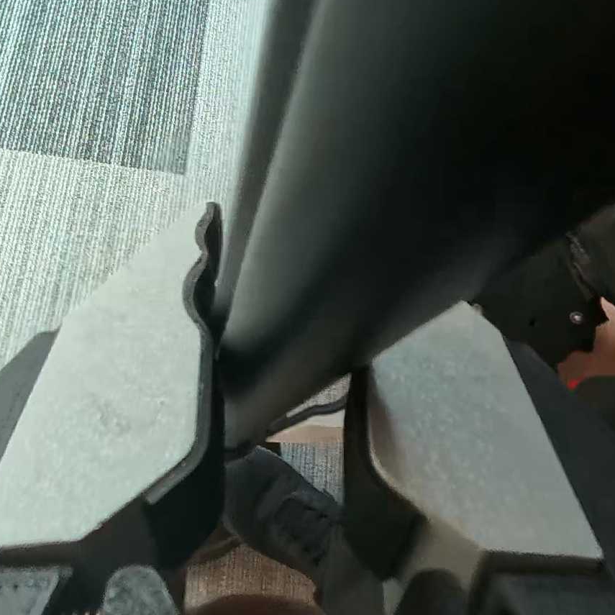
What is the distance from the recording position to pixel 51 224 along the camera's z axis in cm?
84.0

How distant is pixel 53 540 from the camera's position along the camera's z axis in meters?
0.065

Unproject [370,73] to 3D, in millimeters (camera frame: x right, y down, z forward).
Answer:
(4, -17, 40)

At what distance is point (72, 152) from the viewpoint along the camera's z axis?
0.875 metres

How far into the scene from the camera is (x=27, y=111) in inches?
34.49

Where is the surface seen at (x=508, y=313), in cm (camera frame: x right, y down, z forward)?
(8.8, 0.1, 26.1)

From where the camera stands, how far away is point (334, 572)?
24.93 inches

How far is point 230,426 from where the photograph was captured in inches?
4.75

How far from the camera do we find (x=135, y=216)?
873 mm

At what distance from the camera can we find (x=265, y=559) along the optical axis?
793 mm

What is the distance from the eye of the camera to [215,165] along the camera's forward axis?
92.6cm
